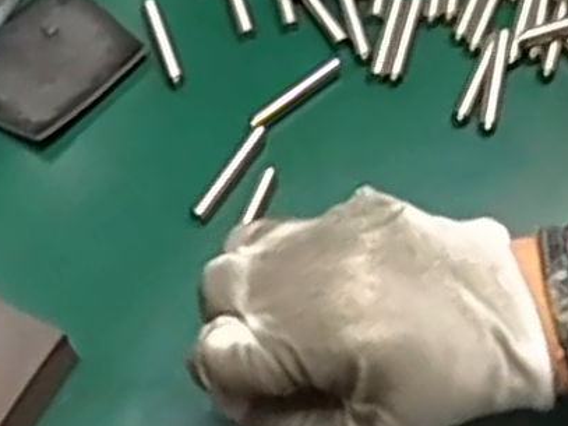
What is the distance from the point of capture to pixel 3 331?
1.286 feet

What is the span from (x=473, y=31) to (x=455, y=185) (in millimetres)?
83

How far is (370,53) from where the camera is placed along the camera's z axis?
1.538ft

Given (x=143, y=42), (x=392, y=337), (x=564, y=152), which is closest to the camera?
(x=392, y=337)

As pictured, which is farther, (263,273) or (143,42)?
(143,42)

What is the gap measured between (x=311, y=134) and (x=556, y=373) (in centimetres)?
16.1

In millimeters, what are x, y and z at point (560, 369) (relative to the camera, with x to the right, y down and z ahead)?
(89, 50, 337)

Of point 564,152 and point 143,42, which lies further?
point 143,42

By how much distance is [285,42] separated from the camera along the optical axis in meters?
0.484

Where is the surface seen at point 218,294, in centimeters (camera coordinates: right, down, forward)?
(-2.0, 2.5, 33.8)

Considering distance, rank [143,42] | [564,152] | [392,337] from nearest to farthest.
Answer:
1. [392,337]
2. [564,152]
3. [143,42]

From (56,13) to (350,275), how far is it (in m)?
0.239

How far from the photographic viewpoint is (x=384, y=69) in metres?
0.462

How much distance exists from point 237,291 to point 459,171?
0.142 m

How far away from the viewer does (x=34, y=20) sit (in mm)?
496

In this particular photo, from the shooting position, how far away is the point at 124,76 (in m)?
0.480

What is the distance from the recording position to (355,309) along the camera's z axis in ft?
1.056

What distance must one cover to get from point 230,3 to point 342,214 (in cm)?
17.7

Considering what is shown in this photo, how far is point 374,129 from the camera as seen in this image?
0.453 meters

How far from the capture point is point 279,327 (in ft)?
1.061

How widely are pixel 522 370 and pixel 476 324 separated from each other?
23 millimetres

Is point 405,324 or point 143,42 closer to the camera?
point 405,324

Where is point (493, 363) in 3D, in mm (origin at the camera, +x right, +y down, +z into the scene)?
(67, 48, 337)
